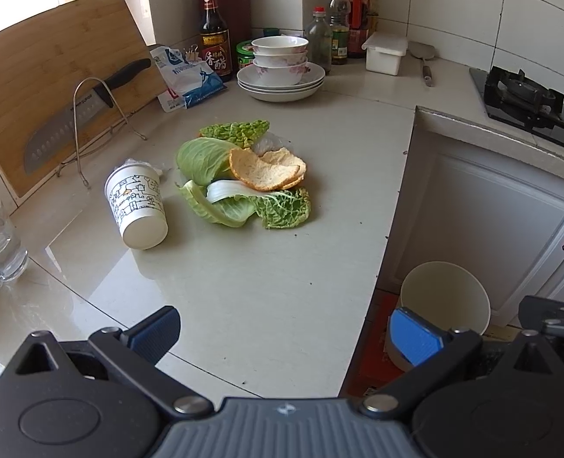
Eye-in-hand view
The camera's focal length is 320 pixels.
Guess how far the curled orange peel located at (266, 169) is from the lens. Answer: approx. 41.3 cm
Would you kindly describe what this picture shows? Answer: It shows a kitchen counter with leafy vegetable scraps, peel, a paper cup, stacked dishes, bottles and a knife by a wooden board, with a black gripper in the foreground.
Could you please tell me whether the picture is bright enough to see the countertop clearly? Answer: Yes, the scene is well lit and the countertop is clearly visible.
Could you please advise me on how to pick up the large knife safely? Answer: Hold it by its black handle.
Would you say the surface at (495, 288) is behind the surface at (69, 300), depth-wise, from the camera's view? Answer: yes
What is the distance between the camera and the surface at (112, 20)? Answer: approx. 44.4 cm
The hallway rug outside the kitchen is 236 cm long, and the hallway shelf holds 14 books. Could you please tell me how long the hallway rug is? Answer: The hallway rug is 236 cm long.
